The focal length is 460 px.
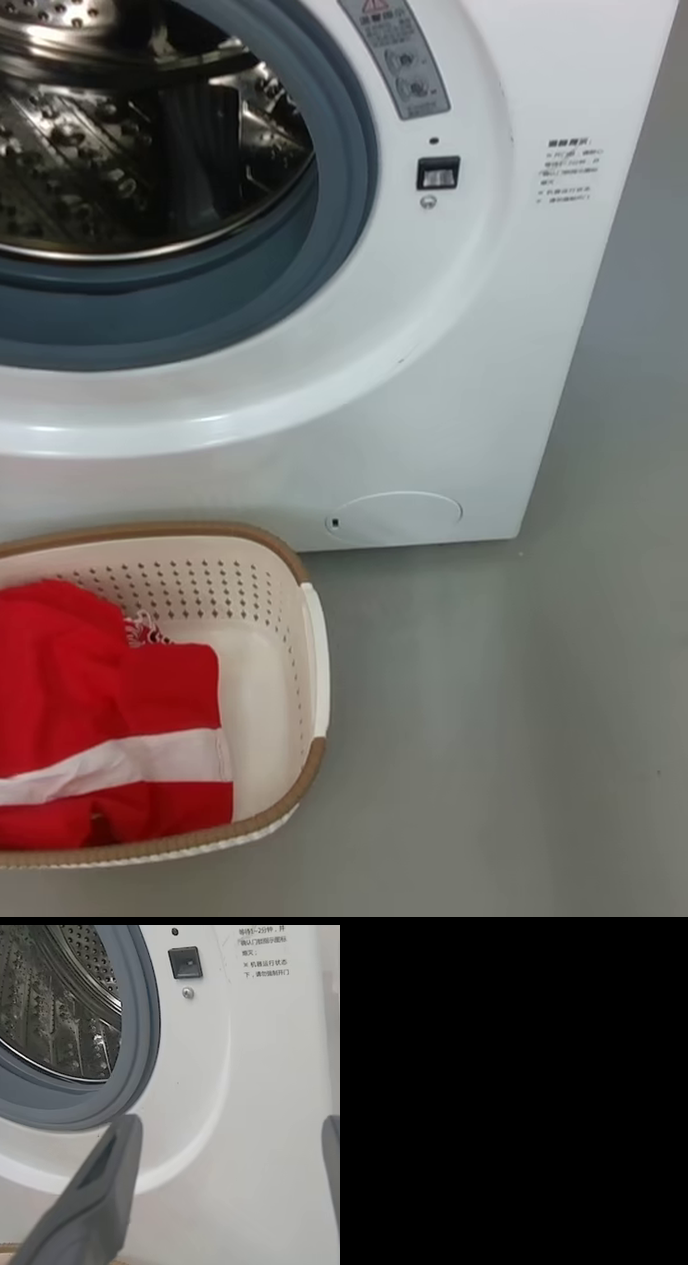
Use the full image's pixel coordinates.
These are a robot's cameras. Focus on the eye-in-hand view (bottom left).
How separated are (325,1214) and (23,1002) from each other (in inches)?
21.65

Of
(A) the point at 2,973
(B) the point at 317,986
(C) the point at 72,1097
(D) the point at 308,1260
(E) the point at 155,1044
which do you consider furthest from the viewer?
(A) the point at 2,973

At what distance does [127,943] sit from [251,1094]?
5.55 inches

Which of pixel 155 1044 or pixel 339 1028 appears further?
pixel 155 1044

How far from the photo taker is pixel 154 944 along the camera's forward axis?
314 mm

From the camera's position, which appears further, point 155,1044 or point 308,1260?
point 308,1260

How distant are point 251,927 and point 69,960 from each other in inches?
21.13

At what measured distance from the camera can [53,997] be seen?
72.8 centimetres

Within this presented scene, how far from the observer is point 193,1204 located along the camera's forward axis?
439 mm

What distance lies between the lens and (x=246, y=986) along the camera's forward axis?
11.07 inches

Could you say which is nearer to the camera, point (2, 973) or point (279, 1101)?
point (279, 1101)

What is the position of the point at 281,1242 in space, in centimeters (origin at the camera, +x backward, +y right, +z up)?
(-42.0, 10.2, -13.4)

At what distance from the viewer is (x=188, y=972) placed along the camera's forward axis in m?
0.31

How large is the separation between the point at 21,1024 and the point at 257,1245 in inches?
17.22

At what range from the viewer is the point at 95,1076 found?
1.774 ft

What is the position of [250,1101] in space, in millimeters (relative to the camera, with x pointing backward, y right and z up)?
(-335, 60, -5)

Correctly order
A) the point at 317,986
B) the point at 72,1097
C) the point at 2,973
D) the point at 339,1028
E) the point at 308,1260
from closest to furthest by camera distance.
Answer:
1. the point at 317,986
2. the point at 339,1028
3. the point at 308,1260
4. the point at 72,1097
5. the point at 2,973

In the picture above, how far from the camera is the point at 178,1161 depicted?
1.382 feet

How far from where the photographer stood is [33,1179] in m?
0.55

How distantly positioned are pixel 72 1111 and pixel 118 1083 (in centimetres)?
8.0

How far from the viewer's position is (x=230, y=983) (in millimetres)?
285

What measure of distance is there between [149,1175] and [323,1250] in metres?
0.17

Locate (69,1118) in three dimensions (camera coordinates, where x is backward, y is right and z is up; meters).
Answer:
(-0.468, -0.097, -0.023)
